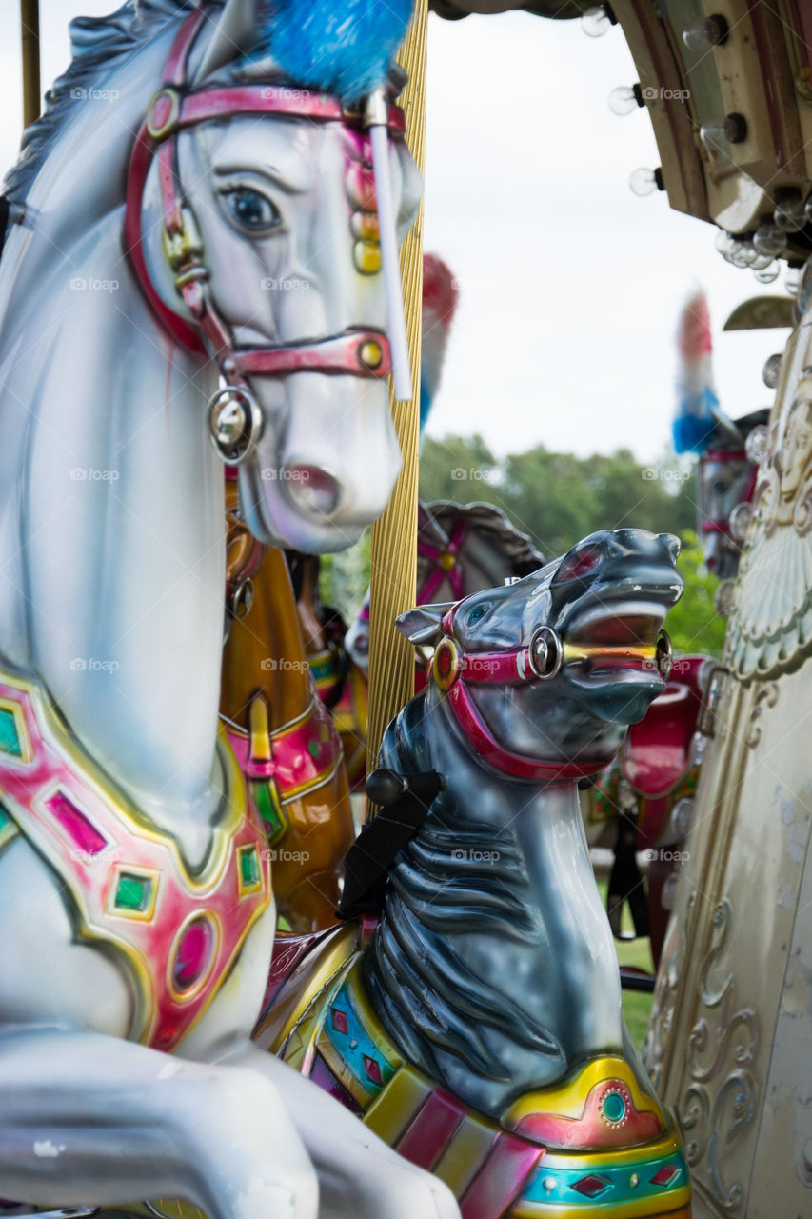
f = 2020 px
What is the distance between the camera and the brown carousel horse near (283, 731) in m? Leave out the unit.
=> 2.27
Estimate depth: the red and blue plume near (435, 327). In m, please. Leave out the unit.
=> 3.11
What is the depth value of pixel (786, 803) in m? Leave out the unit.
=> 2.26
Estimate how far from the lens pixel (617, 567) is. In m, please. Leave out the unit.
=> 1.81
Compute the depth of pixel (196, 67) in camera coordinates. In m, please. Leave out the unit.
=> 1.53
